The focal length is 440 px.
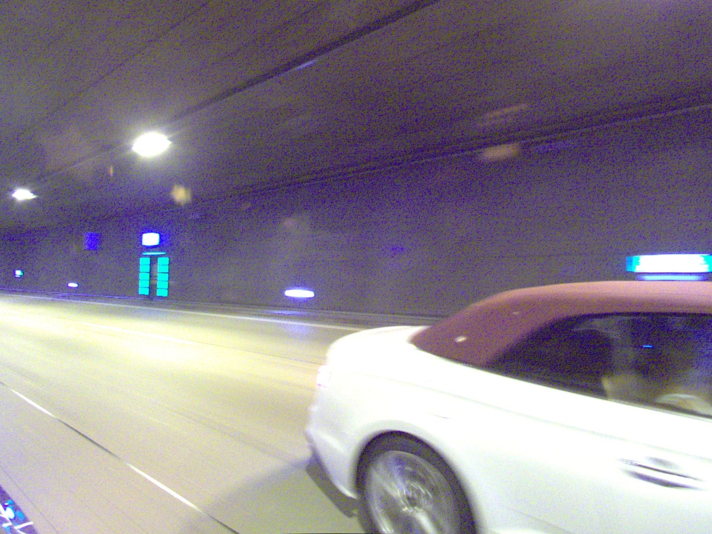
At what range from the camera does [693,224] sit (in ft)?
27.1

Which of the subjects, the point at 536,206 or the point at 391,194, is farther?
the point at 391,194

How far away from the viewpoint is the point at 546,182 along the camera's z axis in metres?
9.93

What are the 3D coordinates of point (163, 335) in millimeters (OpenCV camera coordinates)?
(-4731, 1645, 10749)

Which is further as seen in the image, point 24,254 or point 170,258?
point 24,254

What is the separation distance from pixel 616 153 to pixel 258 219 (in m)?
11.3

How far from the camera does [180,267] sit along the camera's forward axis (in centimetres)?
1933

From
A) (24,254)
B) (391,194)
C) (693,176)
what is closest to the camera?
(693,176)

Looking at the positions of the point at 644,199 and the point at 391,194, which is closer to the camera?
the point at 644,199

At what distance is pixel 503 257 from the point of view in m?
10.5

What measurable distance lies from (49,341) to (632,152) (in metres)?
13.0

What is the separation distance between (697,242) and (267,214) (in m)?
12.1

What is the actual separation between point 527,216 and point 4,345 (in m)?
11.9

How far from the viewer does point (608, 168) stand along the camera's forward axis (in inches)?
361

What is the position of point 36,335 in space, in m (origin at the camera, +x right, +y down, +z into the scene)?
(-8.07, 1.68, 10.93)

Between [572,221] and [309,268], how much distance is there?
7.82 meters

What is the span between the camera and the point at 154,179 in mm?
15391

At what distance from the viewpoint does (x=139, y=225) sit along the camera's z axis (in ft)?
71.8

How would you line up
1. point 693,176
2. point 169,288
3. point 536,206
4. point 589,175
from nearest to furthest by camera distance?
point 693,176, point 589,175, point 536,206, point 169,288

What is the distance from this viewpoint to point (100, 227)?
2465cm

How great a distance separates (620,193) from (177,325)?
1165 centimetres

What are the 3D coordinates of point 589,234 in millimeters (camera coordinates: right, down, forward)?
(4792, -642, 9309)

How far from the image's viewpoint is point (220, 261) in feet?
57.1
